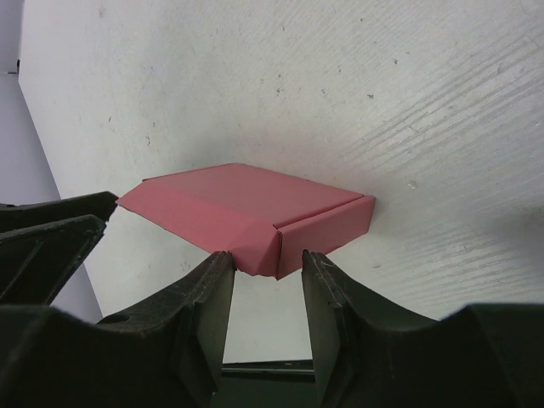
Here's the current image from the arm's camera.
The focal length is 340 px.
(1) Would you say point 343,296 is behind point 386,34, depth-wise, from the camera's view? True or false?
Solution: false
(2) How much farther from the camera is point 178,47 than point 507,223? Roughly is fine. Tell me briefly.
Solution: Looks like 15cm.
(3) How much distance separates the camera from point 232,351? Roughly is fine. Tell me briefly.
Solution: About 35cm from the camera.
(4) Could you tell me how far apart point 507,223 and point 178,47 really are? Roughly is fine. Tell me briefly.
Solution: Roughly 29cm in a straight line.
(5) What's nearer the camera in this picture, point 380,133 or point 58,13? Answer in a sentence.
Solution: The nearer one is point 380,133.
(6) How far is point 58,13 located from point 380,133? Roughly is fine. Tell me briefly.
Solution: About 56cm apart.
